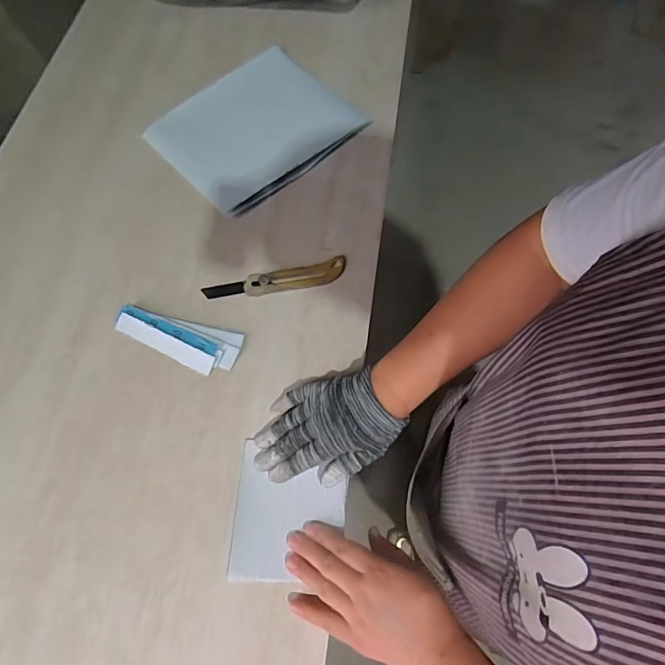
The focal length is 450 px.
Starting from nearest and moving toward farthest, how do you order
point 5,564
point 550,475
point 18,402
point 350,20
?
point 550,475
point 5,564
point 18,402
point 350,20

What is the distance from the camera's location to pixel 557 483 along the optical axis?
27.1 cm

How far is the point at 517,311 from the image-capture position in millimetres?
430

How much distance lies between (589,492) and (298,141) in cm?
60.7

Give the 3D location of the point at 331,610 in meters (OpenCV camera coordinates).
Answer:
(-0.001, 0.261, 0.422)

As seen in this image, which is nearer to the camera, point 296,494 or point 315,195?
point 296,494

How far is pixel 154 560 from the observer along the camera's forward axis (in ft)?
1.497

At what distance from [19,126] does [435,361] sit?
2.091ft

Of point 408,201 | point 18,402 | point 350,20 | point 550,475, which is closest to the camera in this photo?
point 550,475

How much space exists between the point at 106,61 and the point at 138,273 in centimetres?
38.1

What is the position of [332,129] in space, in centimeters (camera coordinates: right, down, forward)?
(-0.1, -30.8, 67.9)

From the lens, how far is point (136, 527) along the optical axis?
18.56 inches

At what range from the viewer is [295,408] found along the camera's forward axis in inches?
19.33

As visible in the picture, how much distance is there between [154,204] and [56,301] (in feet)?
0.584

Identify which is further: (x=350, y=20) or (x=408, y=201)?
(x=408, y=201)

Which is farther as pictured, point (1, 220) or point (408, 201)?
point (408, 201)

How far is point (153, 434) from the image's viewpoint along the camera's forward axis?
0.506 metres

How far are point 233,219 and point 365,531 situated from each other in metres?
0.915

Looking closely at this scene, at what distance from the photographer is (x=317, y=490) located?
1.601 feet

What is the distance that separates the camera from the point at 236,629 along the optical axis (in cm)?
43.6

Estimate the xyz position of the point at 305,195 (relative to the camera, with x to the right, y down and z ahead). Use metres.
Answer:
(-0.039, -0.195, 0.636)

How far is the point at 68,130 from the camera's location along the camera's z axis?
0.633 m
